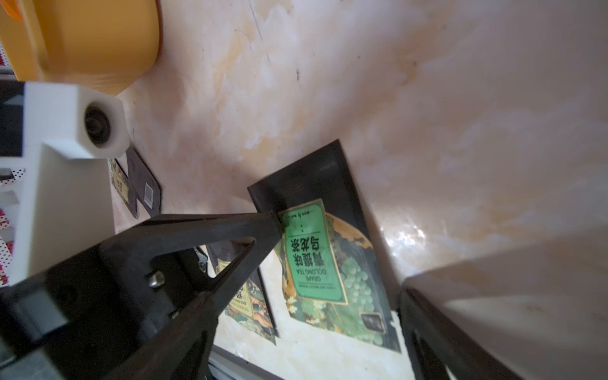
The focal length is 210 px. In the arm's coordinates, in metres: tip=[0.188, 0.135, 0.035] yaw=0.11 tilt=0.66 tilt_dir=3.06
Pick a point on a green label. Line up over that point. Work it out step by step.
Green label: at (316, 256)
Spot straight below the gripper: (338, 271)
Error right in the picture ≈ -0.015 m
Error up in the picture ≈ 0.003 m
Picture right, in the arm's axes = (cos(yaw), sin(yaw)) = (cos(0.11), sin(0.11)) = (0.994, 0.110)
Picture up, in the arm's axes = (-sin(yaw), cos(yaw)) = (-0.110, 0.994)
Move = error right * picture right + error up * picture up = -0.015 * (0.994, 0.110) + 0.003 * (-0.110, 0.994) = (-0.015, 0.001) m
New position = tip + move = (0.188, 0.135) + (-0.015, 0.001) = (0.173, 0.136) m
Length of the move = sqrt((-0.015)^2 + 0.001^2) = 0.015 m
Lined up to begin with (within 0.02 m)? 0.015 < 0.02, so yes
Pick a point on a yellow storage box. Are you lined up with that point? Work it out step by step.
Yellow storage box: at (98, 40)
Spot straight below the gripper: (338, 271)
Error right in the picture ≈ -0.145 m
Error up in the picture ≈ 0.114 m
Picture right, in the arm's axes = (cos(yaw), sin(yaw)) = (cos(0.11), sin(0.11)) = (0.994, 0.110)
Picture up, in the arm's axes = (-sin(yaw), cos(yaw)) = (-0.110, 0.994)
Move = error right * picture right + error up * picture up = -0.145 * (0.994, 0.110) + 0.114 * (-0.110, 0.994) = (-0.157, 0.097) m
New position = tip + move = (0.188, 0.135) + (-0.157, 0.097) = (0.031, 0.232) m
Length of the move = sqrt((-0.157)^2 + 0.097^2) = 0.185 m
Lined up (within 0.02 m)? 0.185 >= 0.02, so no
